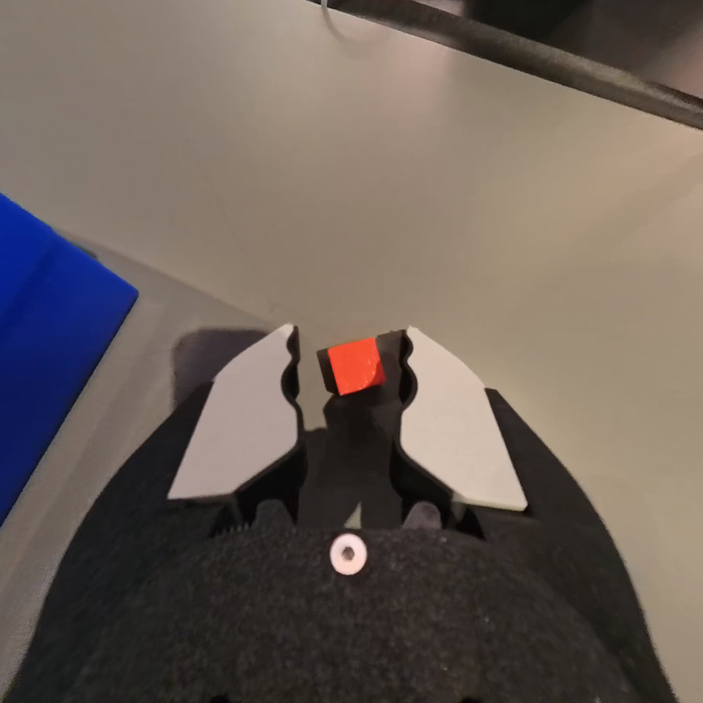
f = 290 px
**Report the depth value at point [531, 533]. In centimeters, please.**
Roughly 5.6 cm

**How far is point [427, 365] located from point [531, 533] (centimeters)?**
Roughly 5.4 cm

**Tell me the distance from the viewpoint to point [343, 94]. In centimeters, please.**
Roughly 17.1 cm

**Depth of point [483, 262] from the viewer (centimeters)?**
Roughly 15.5 cm

**Between point [365, 674] and point [525, 479], which is further from where the shot was taken?**
Point [525, 479]

